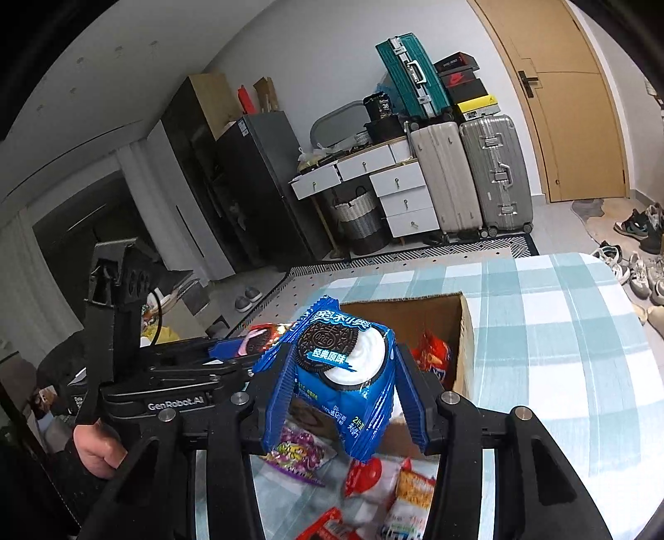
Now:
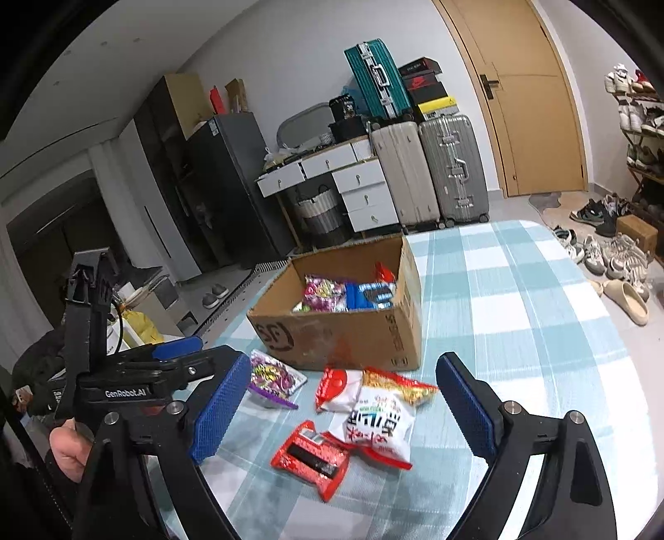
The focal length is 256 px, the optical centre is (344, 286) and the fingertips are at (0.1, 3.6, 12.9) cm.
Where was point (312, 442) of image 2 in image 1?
[337, 537]
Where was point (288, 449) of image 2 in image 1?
[311, 539]
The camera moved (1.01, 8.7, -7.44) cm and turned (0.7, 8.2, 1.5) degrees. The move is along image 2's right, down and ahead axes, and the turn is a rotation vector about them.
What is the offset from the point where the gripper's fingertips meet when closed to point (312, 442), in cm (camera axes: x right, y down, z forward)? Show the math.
In image 1: (337, 537)
Lens distortion: too large to triangulate
Estimated depth: about 22.6 cm
Right of the camera: about -3.3 cm
Down from the camera: about 15.9 cm
Offset = (right, down, depth) - fingertips = (-3.3, 15.9, 22.6) - (0.1, 3.6, 12.9) = (-3.4, 12.3, 9.7) cm
Would closing now pinch that exact spot? no
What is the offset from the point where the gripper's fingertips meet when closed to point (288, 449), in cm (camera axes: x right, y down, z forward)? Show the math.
In image 1: (311, 539)
Lens distortion: too large to triangulate
Estimated depth: about 22.5 cm
Right of the camera: about -5.8 cm
Down from the camera: about 17.1 cm
Offset = (right, down, depth) - fingertips = (-5.8, 17.1, 22.5) - (0.1, 3.6, 12.9) = (-5.9, 13.5, 9.6) cm
Would closing now pinch that exact spot? no
